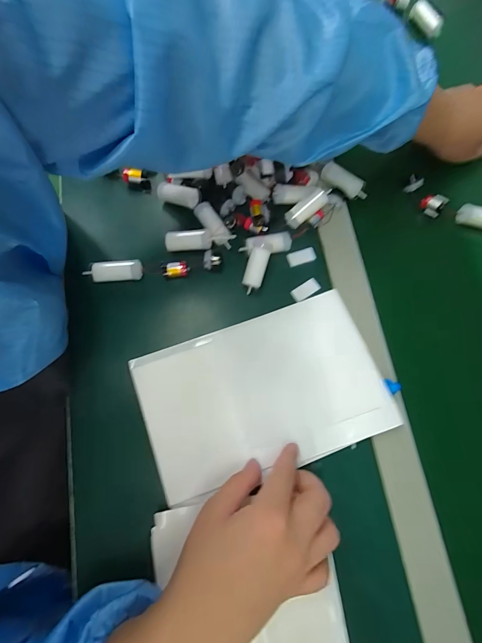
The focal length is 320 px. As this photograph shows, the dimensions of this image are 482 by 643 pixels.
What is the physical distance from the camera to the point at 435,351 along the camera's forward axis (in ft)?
1.949

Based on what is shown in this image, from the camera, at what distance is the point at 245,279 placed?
342mm

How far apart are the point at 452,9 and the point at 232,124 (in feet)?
2.240

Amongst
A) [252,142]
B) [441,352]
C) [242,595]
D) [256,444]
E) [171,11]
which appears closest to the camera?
[171,11]

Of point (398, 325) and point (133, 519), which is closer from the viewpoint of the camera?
point (133, 519)

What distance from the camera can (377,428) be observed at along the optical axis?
312 mm

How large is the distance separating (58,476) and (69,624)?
0.119 meters

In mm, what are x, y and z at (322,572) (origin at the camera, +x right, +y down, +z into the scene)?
(64, 196, 252)

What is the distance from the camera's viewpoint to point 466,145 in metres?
0.370

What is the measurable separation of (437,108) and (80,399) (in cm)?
48.2

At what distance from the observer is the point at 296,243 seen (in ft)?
1.214

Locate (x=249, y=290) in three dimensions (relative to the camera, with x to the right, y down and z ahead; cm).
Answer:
(0.9, -3.4, 35.0)

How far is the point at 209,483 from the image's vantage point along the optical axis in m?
0.305

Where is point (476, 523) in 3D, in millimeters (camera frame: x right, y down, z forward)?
(373, 321, 510)

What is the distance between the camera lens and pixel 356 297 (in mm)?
360

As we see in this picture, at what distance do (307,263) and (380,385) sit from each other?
153 millimetres

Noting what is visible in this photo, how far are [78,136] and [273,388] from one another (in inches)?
10.57

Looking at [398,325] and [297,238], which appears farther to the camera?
[398,325]

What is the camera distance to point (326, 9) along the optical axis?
235mm

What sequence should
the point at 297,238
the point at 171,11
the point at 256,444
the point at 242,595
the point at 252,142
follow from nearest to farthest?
the point at 171,11 < the point at 242,595 < the point at 252,142 < the point at 256,444 < the point at 297,238

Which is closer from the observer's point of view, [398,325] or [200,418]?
[200,418]

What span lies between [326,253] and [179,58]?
242 mm

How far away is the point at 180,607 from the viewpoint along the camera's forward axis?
20.4cm
